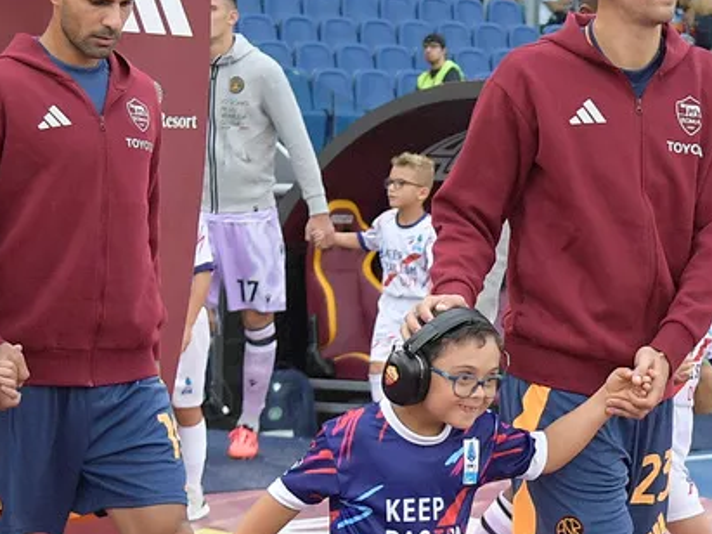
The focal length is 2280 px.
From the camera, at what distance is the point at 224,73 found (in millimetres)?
10440

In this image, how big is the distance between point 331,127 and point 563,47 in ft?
41.2

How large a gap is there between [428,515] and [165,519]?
3.19 feet

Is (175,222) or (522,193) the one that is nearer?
(522,193)

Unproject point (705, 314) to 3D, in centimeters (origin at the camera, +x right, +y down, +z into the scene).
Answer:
(77, 10, 505)

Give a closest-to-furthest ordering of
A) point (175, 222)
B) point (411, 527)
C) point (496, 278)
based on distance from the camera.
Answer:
point (411, 527) → point (175, 222) → point (496, 278)

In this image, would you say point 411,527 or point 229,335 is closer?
point 411,527

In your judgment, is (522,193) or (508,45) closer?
(522,193)

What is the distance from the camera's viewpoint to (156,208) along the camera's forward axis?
568cm

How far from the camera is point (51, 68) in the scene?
217 inches

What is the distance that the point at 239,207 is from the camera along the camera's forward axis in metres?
11.1

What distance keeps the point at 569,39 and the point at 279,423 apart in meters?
8.00

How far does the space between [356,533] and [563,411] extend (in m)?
0.61

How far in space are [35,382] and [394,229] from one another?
5.75 meters

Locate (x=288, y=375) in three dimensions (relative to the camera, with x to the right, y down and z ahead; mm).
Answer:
(-387, 619, 13058)

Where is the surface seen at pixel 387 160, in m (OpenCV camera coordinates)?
(0.18, -0.63, 13.56)

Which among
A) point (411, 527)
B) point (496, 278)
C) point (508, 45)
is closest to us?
point (411, 527)

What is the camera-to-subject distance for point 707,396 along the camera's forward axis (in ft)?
44.8

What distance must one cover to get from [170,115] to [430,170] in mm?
3155

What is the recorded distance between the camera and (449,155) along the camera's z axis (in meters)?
13.7

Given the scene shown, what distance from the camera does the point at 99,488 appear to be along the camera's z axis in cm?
556

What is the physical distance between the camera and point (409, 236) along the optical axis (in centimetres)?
1098

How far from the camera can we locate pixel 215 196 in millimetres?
11000
